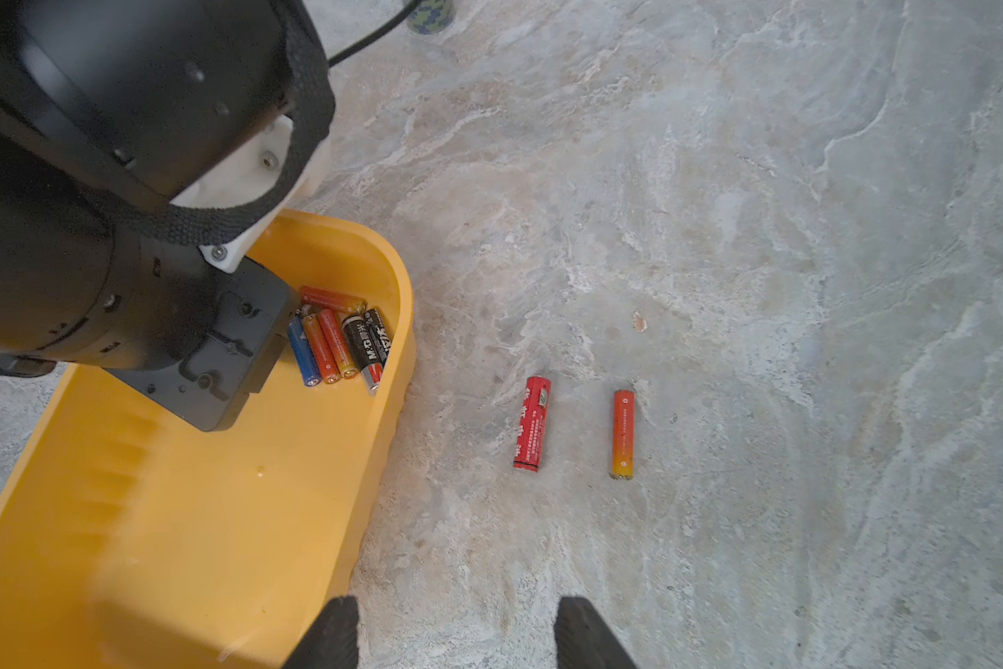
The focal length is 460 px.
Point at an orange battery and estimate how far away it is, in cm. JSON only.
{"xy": [621, 432], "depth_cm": 24.1}
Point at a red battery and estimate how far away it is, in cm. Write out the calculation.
Pixel: (530, 424)
Edges: (526, 468), (539, 376)
Apparent size = √((539 - 526)² + (468 - 376)²) = 93 px
Actual size ≈ 4.7 cm
Distance = focal length · actual size / apparent size = 460 · 4.7 / 93 = 23.2 cm
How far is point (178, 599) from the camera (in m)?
0.253
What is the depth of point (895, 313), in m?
0.250
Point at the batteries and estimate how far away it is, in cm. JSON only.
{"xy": [338, 345], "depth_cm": 27.9}
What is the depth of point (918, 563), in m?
0.213
